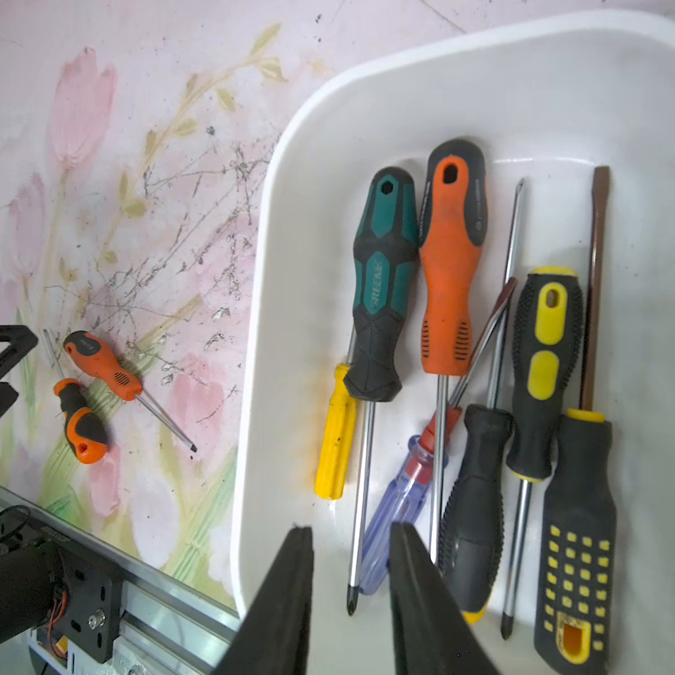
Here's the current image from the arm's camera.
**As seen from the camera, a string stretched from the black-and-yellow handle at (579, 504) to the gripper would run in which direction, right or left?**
Left

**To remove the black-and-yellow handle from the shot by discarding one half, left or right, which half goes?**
Right

